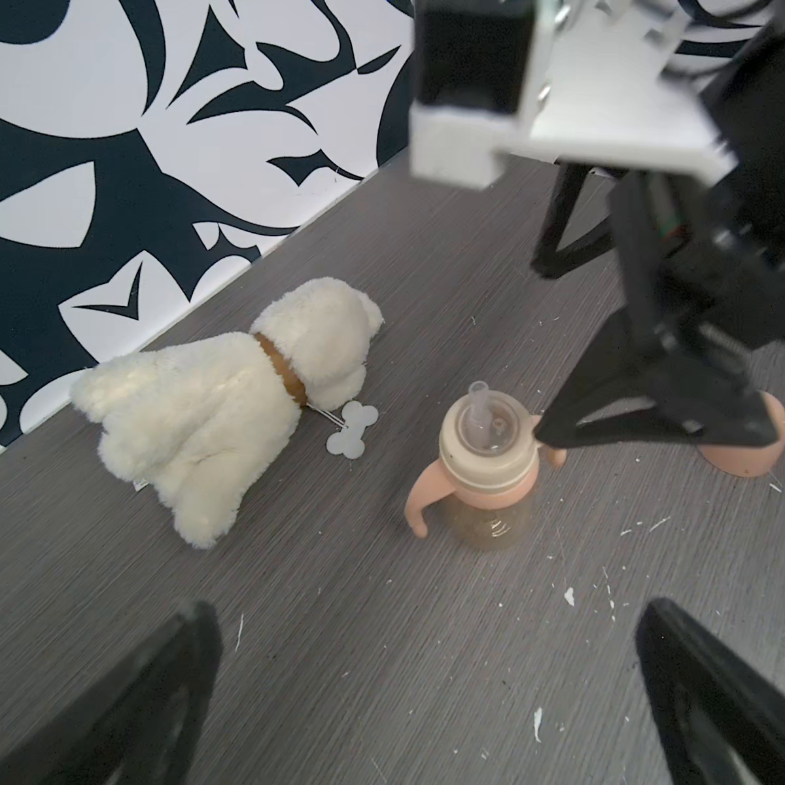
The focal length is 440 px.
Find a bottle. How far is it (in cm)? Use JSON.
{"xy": [484, 472], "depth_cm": 24.9}
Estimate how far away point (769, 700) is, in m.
0.061
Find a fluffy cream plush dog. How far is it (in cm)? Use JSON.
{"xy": [196, 410], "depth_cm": 32.0}
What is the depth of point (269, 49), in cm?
53.9
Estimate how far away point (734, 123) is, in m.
0.125
